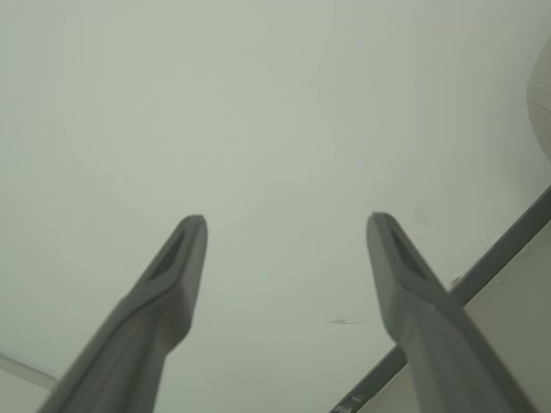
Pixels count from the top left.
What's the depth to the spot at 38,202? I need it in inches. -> 28.7
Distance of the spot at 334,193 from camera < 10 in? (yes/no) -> no
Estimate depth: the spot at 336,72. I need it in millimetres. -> 625
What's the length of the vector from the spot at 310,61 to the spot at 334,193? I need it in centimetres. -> 21.4
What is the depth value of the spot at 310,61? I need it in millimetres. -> 620
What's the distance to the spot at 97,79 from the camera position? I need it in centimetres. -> 63.8
